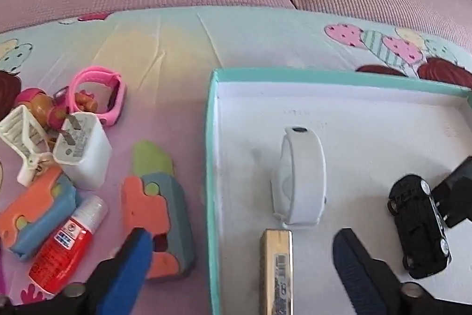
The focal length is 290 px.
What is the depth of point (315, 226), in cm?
18.5
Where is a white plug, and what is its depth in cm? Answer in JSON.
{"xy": [83, 149], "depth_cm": 16.8}
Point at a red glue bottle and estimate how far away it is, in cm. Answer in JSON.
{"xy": [69, 245], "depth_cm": 15.2}
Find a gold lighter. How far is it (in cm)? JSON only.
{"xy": [277, 296], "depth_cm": 14.2}
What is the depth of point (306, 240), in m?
0.179
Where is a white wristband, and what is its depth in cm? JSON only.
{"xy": [301, 179], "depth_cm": 15.4}
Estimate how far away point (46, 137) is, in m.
0.198
